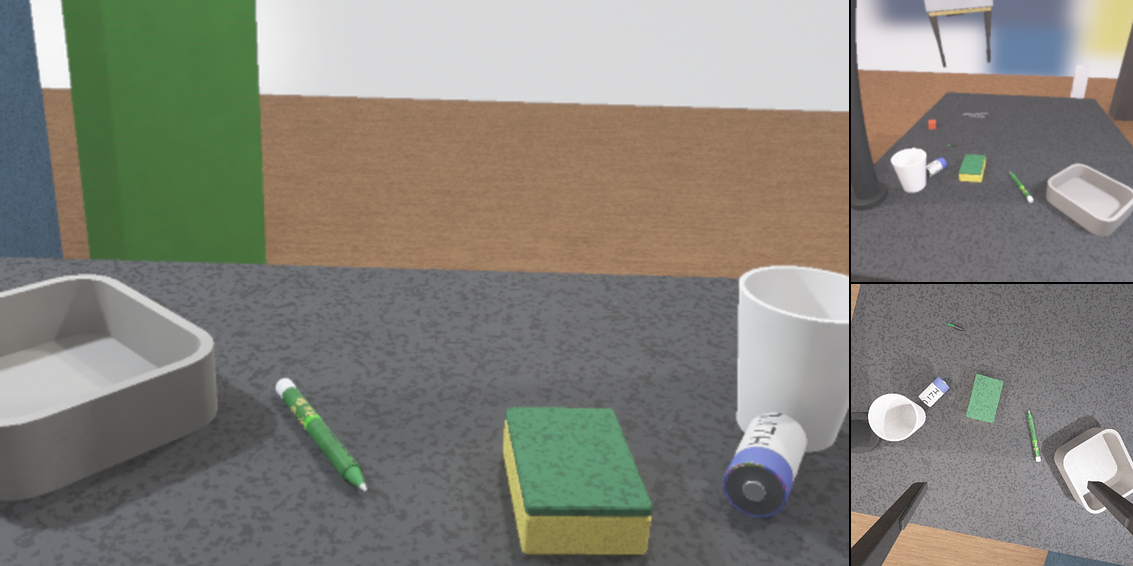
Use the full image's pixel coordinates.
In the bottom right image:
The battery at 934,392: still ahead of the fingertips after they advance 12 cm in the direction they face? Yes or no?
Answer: Yes.
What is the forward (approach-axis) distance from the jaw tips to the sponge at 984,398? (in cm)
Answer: 30.0 cm.
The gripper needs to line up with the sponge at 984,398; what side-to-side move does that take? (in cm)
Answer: 2.0 cm left.
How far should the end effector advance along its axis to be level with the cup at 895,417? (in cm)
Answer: 28.7 cm.
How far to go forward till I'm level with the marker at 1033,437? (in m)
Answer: 0.314 m.
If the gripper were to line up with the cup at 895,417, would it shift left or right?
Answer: Left.
